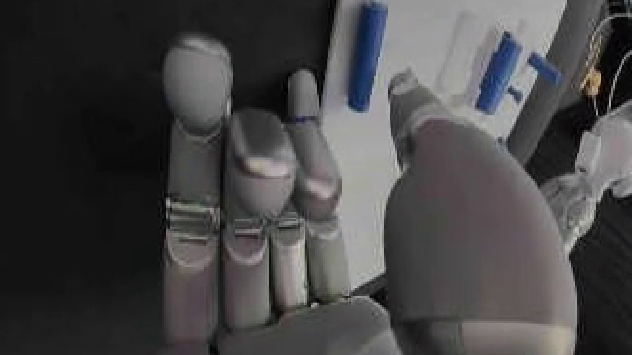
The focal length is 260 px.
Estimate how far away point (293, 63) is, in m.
0.132
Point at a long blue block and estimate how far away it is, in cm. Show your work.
Position in the image: (501, 69)
Edge pixels: (483, 112), (513, 38)
Size in the image = sqrt((513 - 483)^2 + (112 - 38)^2) = 80 px
Real size ≈ 6.0 cm
Depth = focal length * real size / size in the image = 260 * 6.0 / 80 = 19.5 cm
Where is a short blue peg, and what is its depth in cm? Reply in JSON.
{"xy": [365, 56], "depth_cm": 13.1}
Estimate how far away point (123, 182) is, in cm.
10.7
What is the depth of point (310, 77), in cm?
12.9
